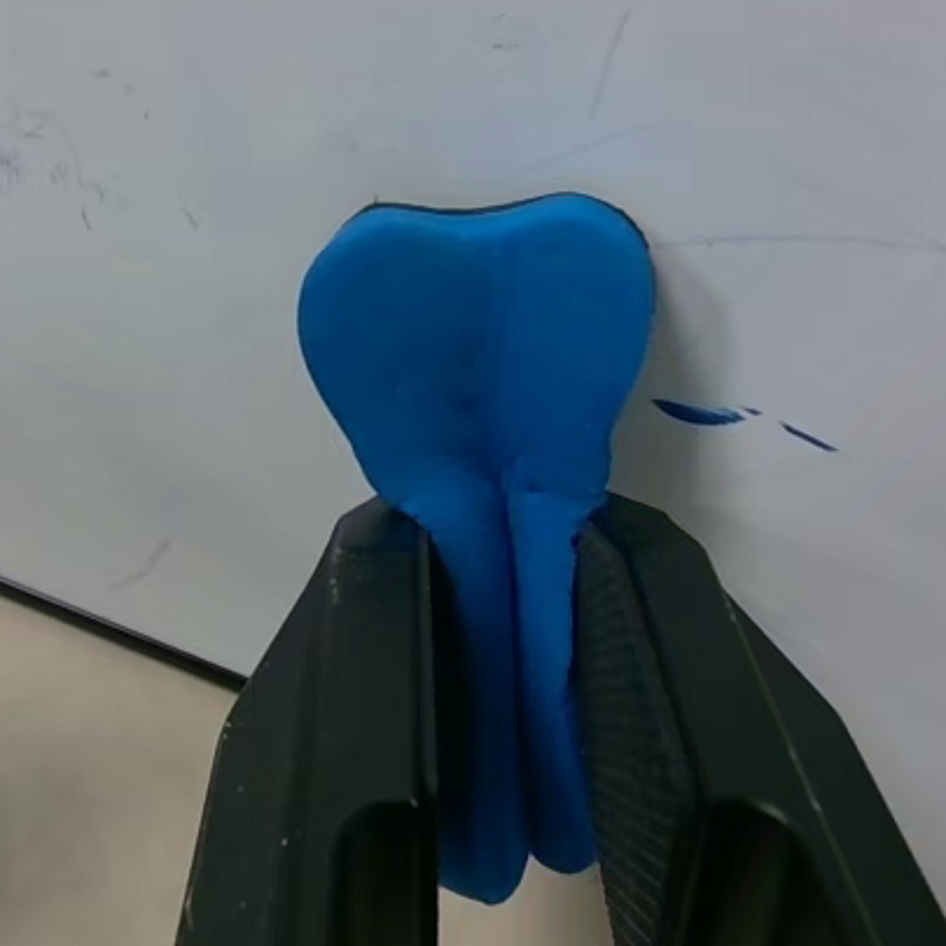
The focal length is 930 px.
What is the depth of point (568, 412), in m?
0.084
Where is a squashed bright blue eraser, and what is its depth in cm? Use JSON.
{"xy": [475, 342], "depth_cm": 8.3}
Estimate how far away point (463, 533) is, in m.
0.085
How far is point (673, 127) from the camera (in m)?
0.085
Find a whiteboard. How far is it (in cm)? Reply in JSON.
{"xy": [17, 131], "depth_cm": 10.3}
